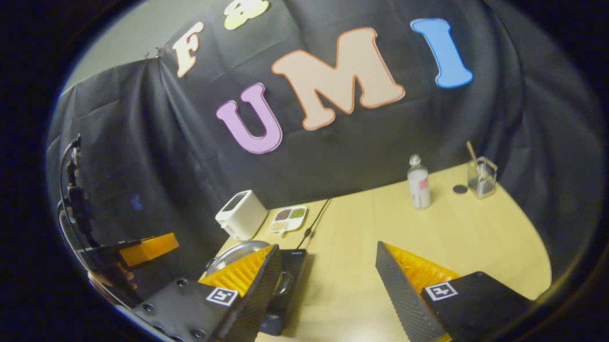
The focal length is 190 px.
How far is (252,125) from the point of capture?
696mm

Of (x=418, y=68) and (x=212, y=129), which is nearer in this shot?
(x=418, y=68)

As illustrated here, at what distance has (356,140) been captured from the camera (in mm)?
631

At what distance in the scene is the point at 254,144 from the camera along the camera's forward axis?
733 mm

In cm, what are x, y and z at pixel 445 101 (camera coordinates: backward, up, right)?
(-48.3, 29.2, 49.9)

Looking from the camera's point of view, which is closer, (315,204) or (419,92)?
(419,92)

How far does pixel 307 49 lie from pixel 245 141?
18.80 inches

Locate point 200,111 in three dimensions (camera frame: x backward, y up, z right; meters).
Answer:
(-0.720, 0.304, -0.484)

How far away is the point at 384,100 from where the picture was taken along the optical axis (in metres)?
0.540

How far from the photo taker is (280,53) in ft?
1.785

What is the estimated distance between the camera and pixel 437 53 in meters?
0.407

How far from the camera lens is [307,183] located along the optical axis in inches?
29.79

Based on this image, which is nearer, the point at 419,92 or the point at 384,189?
the point at 419,92

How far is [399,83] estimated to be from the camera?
1.652 ft

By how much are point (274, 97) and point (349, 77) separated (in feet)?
0.905

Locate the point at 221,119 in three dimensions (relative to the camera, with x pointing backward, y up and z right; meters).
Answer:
(-0.724, 0.249, -0.366)

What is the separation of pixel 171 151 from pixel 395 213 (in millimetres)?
1165

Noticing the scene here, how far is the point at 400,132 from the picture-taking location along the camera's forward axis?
0.579m

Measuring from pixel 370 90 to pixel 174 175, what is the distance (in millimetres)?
1140

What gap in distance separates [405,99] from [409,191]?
1.229 ft

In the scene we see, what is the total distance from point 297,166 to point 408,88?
53.4cm
